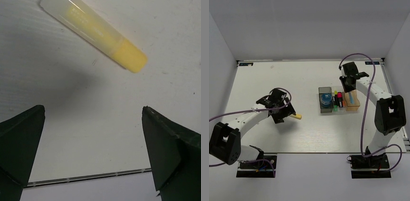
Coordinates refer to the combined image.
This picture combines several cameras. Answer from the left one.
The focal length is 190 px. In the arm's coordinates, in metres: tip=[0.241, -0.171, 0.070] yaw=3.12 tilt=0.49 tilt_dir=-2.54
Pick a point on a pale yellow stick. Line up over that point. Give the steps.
Pale yellow stick: pixel (93, 32)
Going straight down, the gripper lands at: (71, 75)
Offset right in the image ≈ 0.019 m
Offset up in the image ≈ 0.047 m
Image right, in the arm's axes = (cos(yaw), sin(yaw)) = (cos(3.12), sin(3.12)) = (-1.000, 0.022)
Image up, in the arm's axes = (-sin(yaw), cos(yaw)) = (-0.022, -1.000)
Move = offset right · image right + offset up · image up = 0.019 · (-1.000, 0.022) + 0.047 · (-0.022, -1.000) = (-0.020, -0.047) m
Goal = tip + move = (0.241, -0.171) + (-0.020, -0.047) = (0.221, -0.218) m
Length of the move = √((-0.020)² + (-0.047)²) = 0.051 m
Lined up to begin with (within 0.02 m)? 0.051 ≥ 0.02, so no
